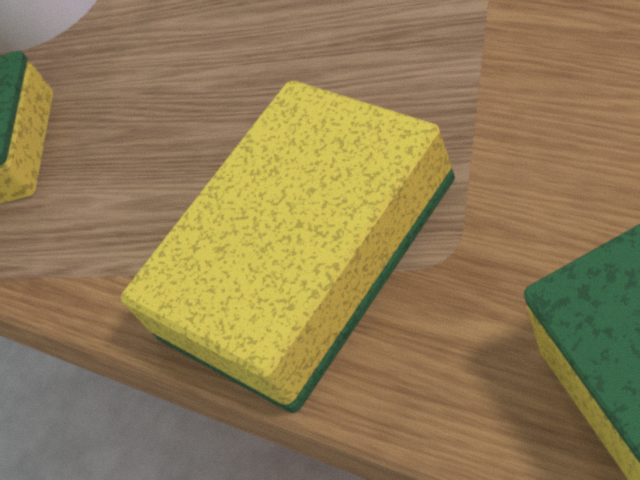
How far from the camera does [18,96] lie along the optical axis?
43.9 centimetres

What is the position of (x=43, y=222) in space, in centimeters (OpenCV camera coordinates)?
(-12.1, -0.8, 42.6)

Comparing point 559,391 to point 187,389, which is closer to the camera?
point 559,391

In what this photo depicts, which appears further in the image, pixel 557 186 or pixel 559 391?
pixel 557 186

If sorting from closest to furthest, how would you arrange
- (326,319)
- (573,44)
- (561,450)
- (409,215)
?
(561,450) → (326,319) → (409,215) → (573,44)

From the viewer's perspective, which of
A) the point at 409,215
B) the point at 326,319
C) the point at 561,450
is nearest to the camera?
the point at 561,450

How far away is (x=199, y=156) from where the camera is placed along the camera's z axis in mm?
418

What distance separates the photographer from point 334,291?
1.064 feet

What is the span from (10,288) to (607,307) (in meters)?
0.251

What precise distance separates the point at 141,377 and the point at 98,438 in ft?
2.883

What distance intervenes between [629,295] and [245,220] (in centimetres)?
13.7

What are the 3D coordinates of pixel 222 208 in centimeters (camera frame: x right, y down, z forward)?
(-3.6, -1.2, 35.4)

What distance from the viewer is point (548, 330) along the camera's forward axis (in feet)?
0.916

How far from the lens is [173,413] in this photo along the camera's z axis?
3.902 feet

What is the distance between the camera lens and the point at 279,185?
1.154ft

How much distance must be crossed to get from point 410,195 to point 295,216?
4.1 centimetres

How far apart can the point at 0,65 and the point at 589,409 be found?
0.310m

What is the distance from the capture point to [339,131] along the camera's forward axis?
0.357 meters

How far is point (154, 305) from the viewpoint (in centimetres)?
33.9

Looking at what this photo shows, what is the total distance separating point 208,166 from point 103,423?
87.1 centimetres

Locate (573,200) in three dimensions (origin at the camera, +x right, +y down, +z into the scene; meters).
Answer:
(0.091, -0.014, 0.347)

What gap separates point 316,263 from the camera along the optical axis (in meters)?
0.327

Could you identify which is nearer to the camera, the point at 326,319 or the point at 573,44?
the point at 326,319
